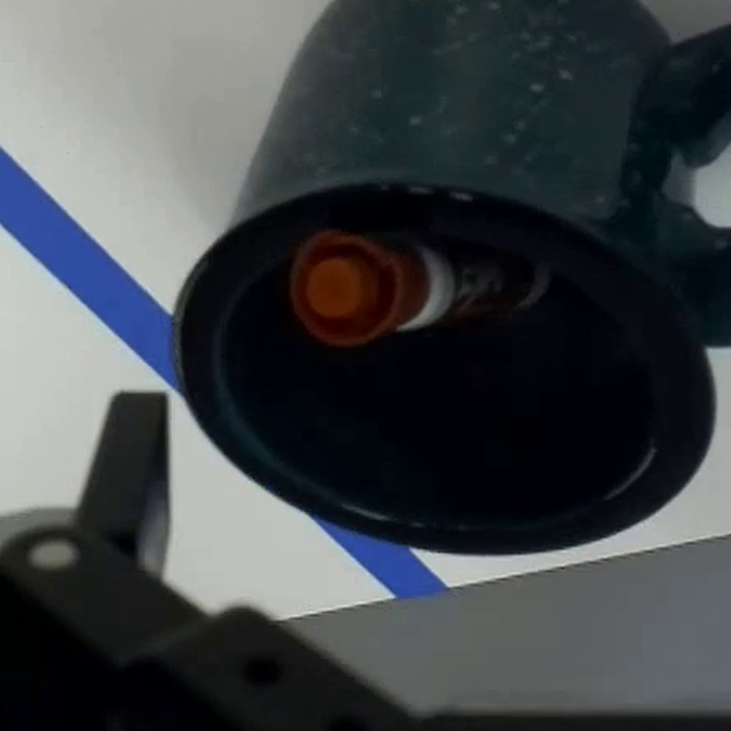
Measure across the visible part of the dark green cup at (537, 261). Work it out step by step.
Physical span ≈ 12.2 cm
Opposite edges: (401, 542), (655, 19)
Span in the image = √((655 − 401)² + (542 − 19)²) = 581 px
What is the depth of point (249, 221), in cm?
20.6
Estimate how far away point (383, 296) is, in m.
0.19
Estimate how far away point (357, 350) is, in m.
0.27
